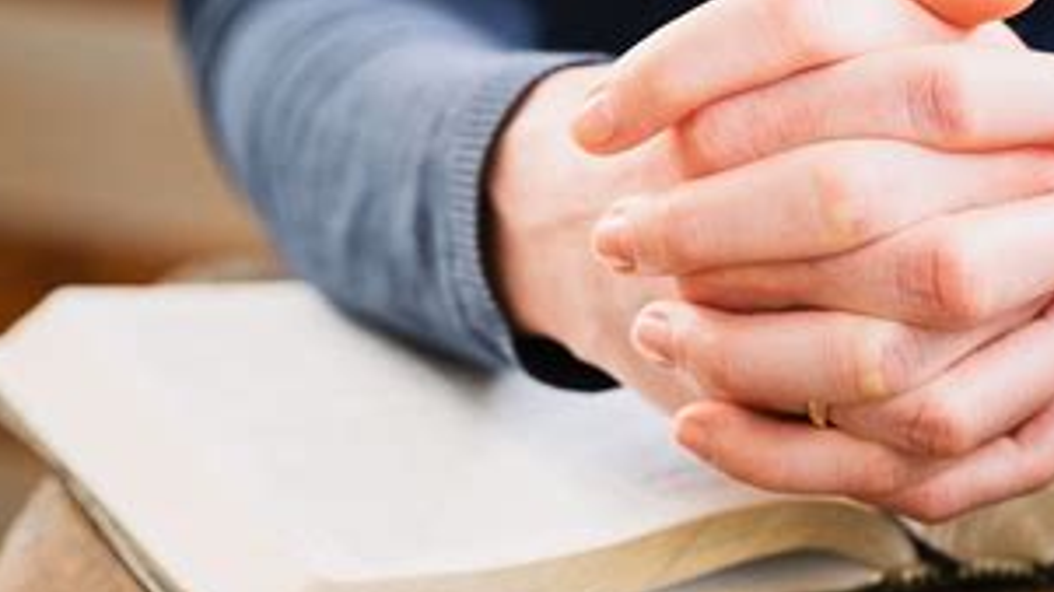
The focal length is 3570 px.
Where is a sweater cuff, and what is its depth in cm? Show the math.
Pixel: (477, 229)
Edge pixels: (498, 57), (509, 362)
Apparent size = √((509 − 498)² + (362 − 57)²) = 305 px
True size ≈ 7.0 cm
Depth = focal length × true size / apparent size = 3570 × 7.0 / 305 = 81.9 cm
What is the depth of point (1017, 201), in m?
0.753
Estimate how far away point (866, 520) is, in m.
0.765
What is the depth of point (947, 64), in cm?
74.1
